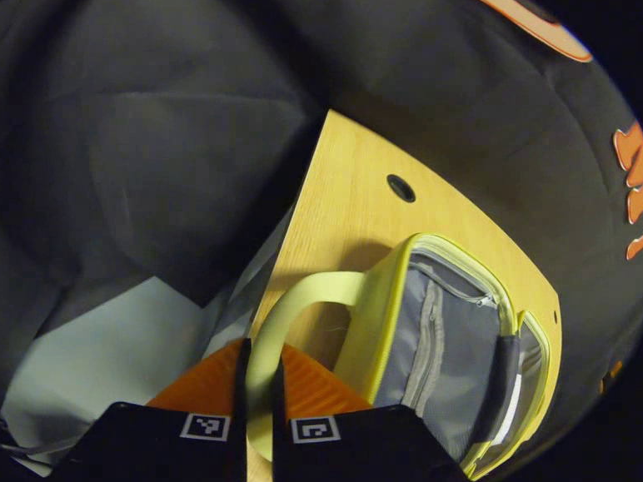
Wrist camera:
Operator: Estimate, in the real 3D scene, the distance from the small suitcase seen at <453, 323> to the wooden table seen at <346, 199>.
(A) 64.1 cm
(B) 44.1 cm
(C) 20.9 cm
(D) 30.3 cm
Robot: (C)
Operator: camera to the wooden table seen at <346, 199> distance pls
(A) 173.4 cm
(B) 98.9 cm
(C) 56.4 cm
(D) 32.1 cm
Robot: (D)
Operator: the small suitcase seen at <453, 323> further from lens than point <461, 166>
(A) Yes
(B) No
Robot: (B)
